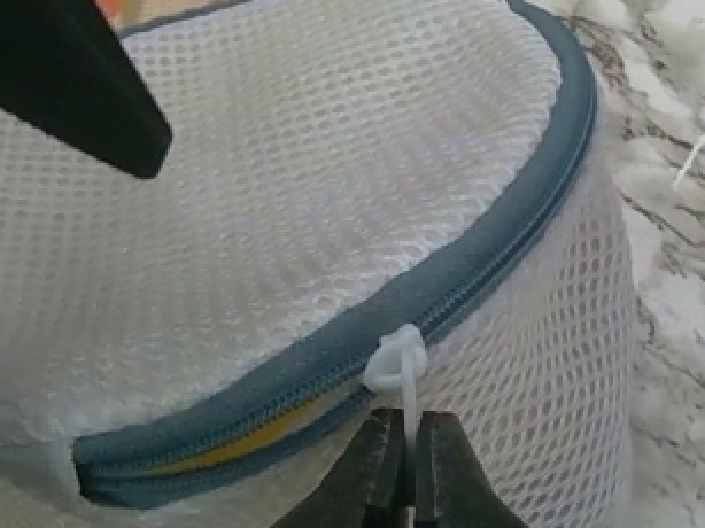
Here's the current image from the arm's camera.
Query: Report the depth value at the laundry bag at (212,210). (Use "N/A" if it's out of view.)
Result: 0.182 metres
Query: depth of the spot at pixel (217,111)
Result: 0.208 metres
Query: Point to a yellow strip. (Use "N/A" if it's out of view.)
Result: (246,444)
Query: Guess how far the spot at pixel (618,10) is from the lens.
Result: 0.345 metres
